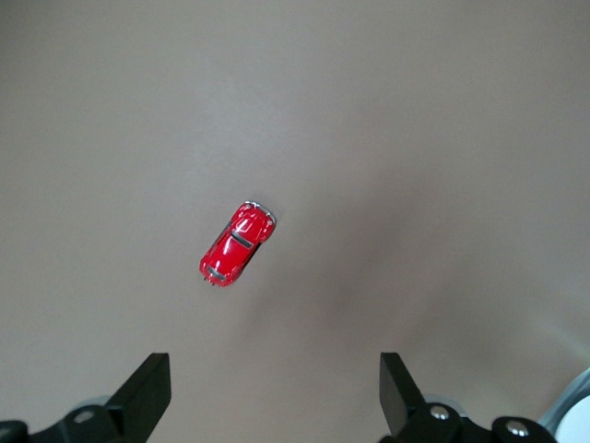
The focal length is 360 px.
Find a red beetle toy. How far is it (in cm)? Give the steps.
Position in the image: (236, 245)
Edges: (211, 282), (264, 208)
Size in pixels = sqrt((264 - 211)^2 + (282 - 208)^2) = 91 px
Actual size ≈ 10.8 cm
Distance from the camera = focal length * actual size / size in pixels = 360 * 10.8 / 91 = 42.7 cm
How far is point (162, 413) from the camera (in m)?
0.141
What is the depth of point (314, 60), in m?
0.403
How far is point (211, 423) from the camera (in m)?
0.470
